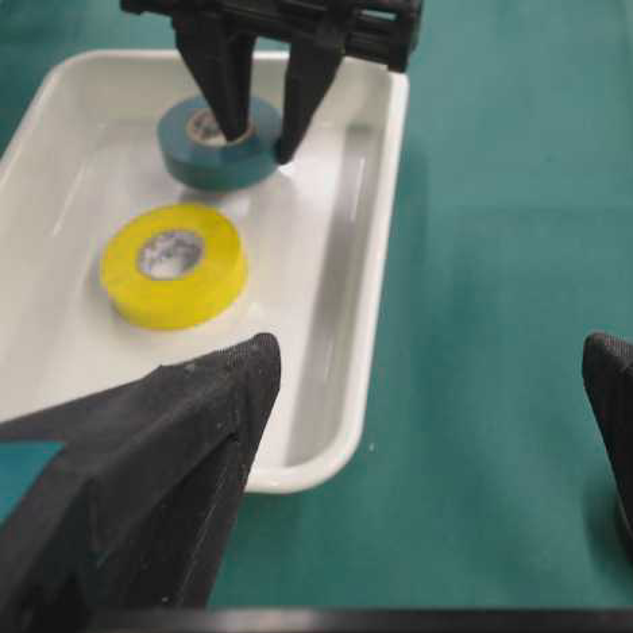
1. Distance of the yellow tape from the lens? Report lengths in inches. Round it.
18 inches
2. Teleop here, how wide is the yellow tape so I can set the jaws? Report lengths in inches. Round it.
3 inches
